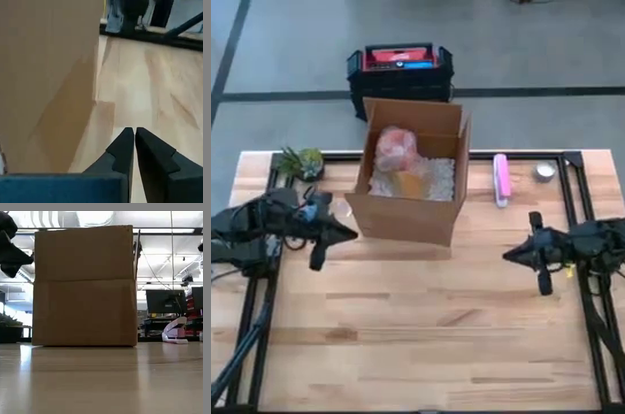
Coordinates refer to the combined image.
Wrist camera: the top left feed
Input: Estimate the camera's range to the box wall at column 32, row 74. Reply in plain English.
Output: Roughly 12.7 cm from the viewpoint.
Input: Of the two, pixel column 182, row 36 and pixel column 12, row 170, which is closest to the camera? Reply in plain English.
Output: Pretty sure it's pixel column 12, row 170.
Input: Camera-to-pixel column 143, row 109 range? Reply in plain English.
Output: Estimated at 40.1 cm.
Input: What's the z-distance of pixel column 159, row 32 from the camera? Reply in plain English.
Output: Looks like 69.3 cm.
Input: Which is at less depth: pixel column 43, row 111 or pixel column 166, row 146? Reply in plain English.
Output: Pixel column 166, row 146 is closer to the camera.
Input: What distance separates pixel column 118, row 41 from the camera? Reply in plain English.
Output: About 64.0 cm.
